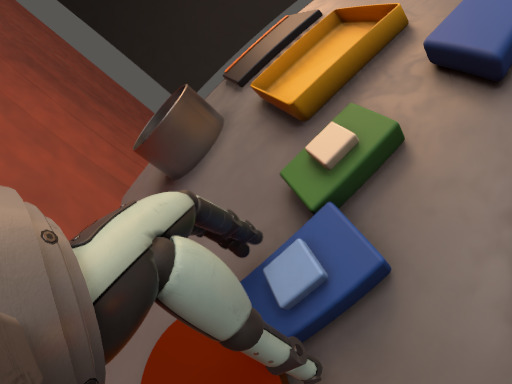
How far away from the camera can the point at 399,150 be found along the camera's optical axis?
170 mm

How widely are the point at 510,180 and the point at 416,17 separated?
260mm

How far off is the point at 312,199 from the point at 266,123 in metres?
0.182

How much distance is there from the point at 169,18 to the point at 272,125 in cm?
561.2

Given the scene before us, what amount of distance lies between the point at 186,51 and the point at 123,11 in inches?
65.69

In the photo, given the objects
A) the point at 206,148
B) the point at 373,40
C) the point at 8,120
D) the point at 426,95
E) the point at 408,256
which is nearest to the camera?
the point at 408,256

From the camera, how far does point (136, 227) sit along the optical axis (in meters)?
0.072

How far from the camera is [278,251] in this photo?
17.2cm

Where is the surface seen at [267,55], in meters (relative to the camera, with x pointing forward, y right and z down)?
(0.464, 0.022, -0.267)

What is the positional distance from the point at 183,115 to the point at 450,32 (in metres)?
0.359

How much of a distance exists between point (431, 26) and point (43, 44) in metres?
1.902

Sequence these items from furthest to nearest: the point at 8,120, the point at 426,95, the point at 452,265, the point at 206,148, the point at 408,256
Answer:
the point at 8,120
the point at 206,148
the point at 426,95
the point at 408,256
the point at 452,265

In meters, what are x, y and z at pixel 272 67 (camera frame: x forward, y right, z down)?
(0.367, 0.025, -0.189)

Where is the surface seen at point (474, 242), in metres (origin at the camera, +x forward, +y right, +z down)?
(0.103, 0.116, 0.027)

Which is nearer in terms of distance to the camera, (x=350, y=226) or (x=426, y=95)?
(x=350, y=226)

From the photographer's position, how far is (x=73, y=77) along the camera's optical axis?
1.149 metres

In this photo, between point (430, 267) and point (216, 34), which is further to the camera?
point (216, 34)

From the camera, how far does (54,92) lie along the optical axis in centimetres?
87.1

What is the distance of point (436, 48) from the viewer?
0.159 m

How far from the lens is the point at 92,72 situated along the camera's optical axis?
1476mm

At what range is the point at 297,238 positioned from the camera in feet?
0.548

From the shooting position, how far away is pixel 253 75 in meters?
0.477
